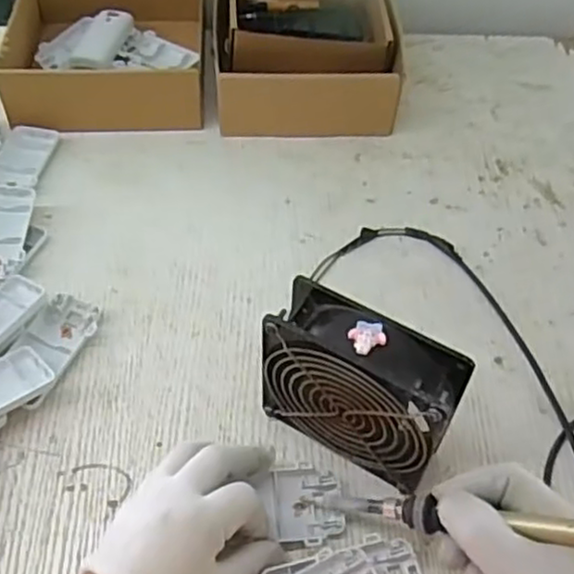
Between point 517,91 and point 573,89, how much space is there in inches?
2.34

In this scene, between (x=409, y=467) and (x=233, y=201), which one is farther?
(x=233, y=201)

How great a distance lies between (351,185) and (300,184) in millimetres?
47

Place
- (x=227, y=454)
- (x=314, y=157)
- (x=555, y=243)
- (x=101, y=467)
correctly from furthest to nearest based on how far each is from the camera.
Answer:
(x=314, y=157) → (x=555, y=243) → (x=101, y=467) → (x=227, y=454)

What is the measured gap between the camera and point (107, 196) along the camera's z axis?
625mm

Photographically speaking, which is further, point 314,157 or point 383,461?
point 314,157

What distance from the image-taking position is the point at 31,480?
1.538 ft

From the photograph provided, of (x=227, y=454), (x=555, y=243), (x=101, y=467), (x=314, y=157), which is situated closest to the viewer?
(x=227, y=454)

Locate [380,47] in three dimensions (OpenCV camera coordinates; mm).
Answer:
(90, -233, 674)

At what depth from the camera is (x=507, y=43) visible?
0.768 metres

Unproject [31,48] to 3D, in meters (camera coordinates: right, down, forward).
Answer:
(-0.267, -0.249, 0.720)

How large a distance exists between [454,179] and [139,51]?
36.0 centimetres

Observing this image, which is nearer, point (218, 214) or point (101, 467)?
point (101, 467)

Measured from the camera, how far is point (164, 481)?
1.332 ft

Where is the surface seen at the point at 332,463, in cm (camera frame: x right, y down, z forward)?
(3.2, 12.2, 47.9)

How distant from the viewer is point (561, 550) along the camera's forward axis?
14.91 inches

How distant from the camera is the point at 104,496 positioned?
0.463m

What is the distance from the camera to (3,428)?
1.614ft

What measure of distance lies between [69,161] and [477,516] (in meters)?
0.475

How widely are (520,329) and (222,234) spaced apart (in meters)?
0.259

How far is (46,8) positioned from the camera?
767 mm

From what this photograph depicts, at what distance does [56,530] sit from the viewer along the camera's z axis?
0.449 m

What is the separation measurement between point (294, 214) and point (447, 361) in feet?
0.846
